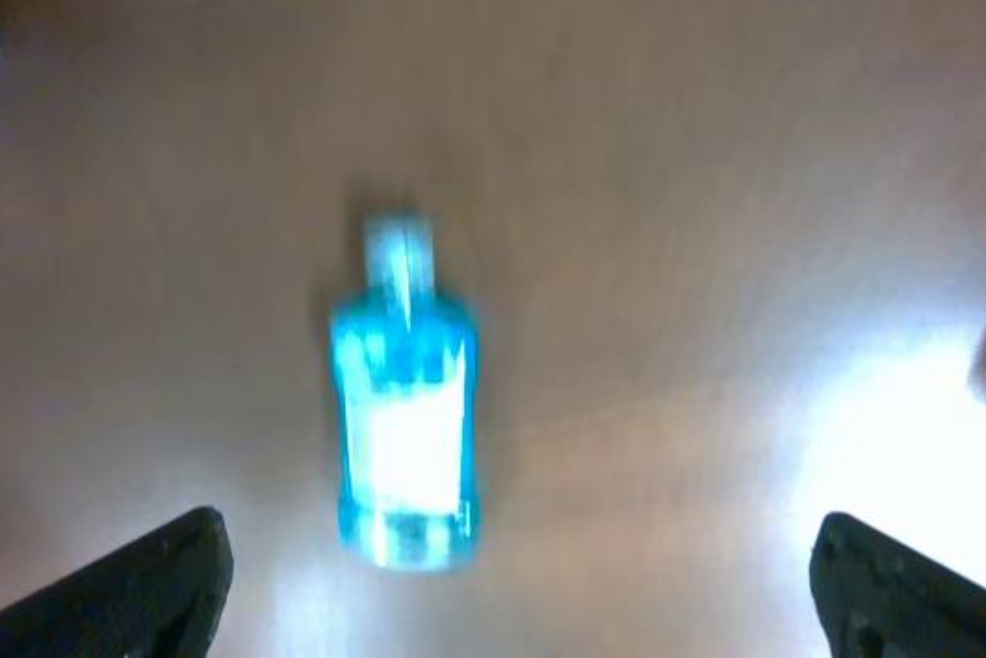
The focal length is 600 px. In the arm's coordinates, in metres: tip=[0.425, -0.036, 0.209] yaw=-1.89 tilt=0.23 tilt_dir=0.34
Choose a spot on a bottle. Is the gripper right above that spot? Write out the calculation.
Bottle: at (402, 331)
Going straight down, the gripper lands at: (583, 286)
Error right in the image ≈ -0.090 m
Error up in the image ≈ -0.021 m
Image right, in the arm's axes = (cos(yaw), sin(yaw)) = (cos(-1.89), sin(-1.89)) = (-0.314, -0.949)
Image up, in the arm's axes = (-sin(yaw), cos(yaw)) = (0.949, -0.314)
Move = error right × image right + error up × image up = -0.090 × (-0.314, -0.949) + (-0.021) × (0.949, -0.314) = (0.008, 0.092) m
Target = tip + move = (0.425, -0.036) + (0.008, 0.092) = (0.433, 0.056) m
Distance to move = √(0.008² + 0.092²) = 0.092 m
Lined up (within 0.02 m)? 0.092 ≥ 0.02, so no
